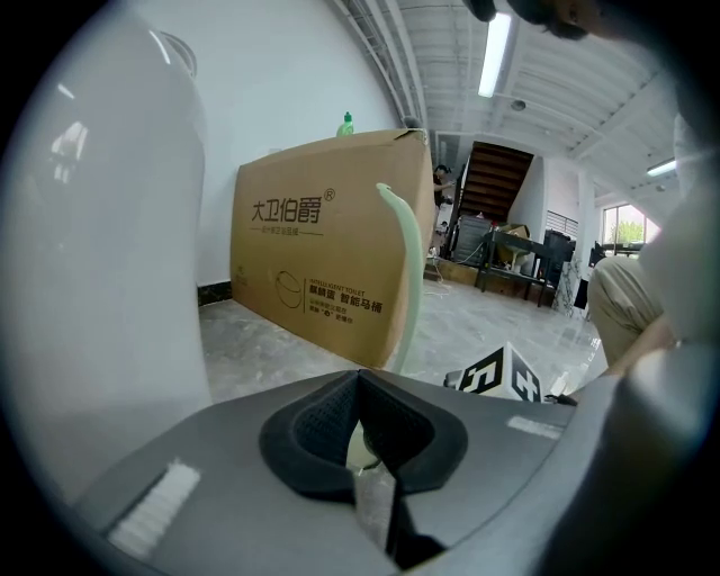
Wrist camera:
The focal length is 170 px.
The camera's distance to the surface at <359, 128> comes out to 1.3 m.
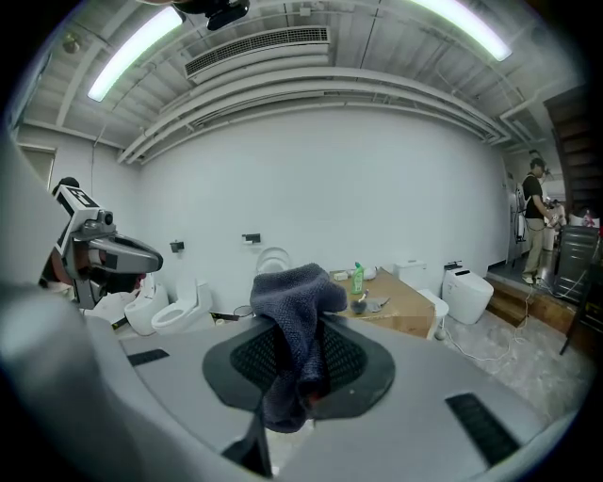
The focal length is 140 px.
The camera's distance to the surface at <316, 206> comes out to 1.4 m.
